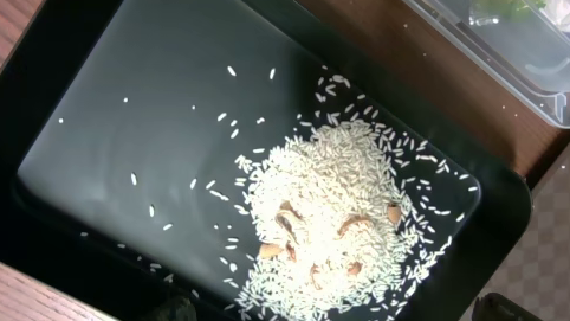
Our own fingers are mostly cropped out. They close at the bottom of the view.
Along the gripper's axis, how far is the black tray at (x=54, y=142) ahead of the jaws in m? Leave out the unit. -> 0.130
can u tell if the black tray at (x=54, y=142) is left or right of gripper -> left
